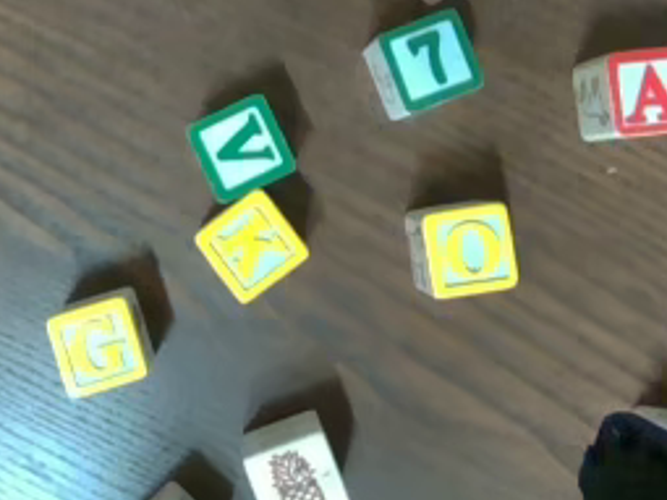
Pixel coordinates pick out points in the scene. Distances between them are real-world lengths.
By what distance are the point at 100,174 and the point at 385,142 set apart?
0.111 metres

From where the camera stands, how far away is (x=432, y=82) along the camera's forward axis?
0.305 meters

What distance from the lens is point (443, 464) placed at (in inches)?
13.68

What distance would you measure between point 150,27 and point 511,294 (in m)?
0.172

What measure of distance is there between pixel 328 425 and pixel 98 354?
9.6 centimetres

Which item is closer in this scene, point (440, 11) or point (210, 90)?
point (440, 11)

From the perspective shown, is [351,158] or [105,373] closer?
[105,373]

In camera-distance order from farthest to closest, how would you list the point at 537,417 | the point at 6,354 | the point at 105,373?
the point at 537,417 → the point at 6,354 → the point at 105,373

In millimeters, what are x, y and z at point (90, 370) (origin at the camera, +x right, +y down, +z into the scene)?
(-86, 43, 297)

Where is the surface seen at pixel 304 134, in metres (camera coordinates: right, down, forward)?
(-0.012, -0.045, 0.331)

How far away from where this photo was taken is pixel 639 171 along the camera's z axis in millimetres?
349

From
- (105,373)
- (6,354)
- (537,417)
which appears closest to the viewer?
(105,373)

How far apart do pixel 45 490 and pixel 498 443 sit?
17.5cm

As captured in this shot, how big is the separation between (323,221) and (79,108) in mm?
104

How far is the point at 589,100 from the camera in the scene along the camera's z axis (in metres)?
0.331

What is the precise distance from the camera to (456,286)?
0.312m

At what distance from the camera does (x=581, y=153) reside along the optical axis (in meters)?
0.345

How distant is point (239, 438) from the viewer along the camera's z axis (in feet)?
1.104

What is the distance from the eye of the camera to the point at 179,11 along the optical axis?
0.321 metres

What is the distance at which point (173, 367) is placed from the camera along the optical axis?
13.04 inches

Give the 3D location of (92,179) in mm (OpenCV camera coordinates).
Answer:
(-94, -27, 321)

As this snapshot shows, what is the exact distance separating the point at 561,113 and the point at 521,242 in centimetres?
5.1
